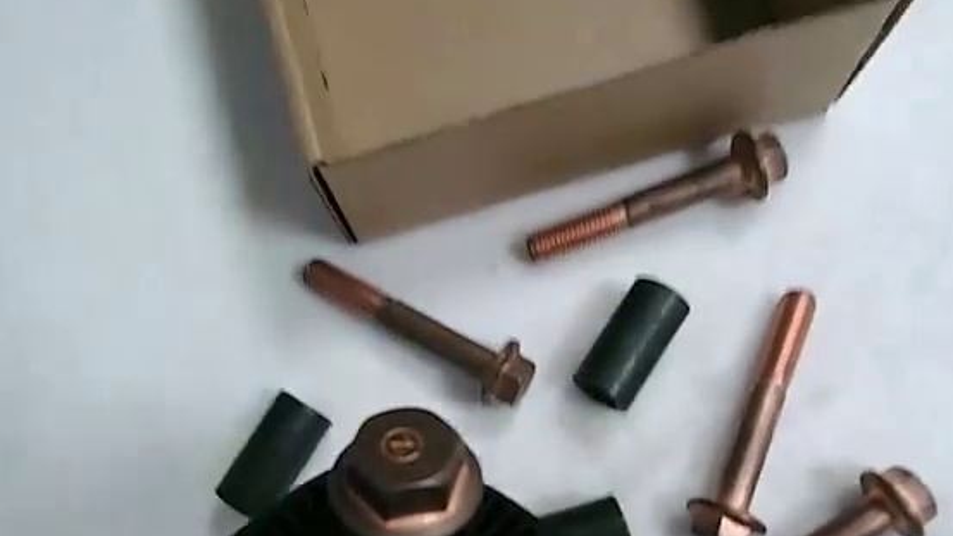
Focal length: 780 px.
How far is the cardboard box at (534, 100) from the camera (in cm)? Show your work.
Physical size ≈ 15.3 cm
Opposite edges: (292, 100), (833, 100)
Apparent size = 833 − 292 = 541 px
Distance from the camera = focal length × physical size / apparent size = 780 × 15.3 / 541 = 22.1 cm
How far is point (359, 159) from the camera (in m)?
0.188
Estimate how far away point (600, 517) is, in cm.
20.2
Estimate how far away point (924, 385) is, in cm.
21.6
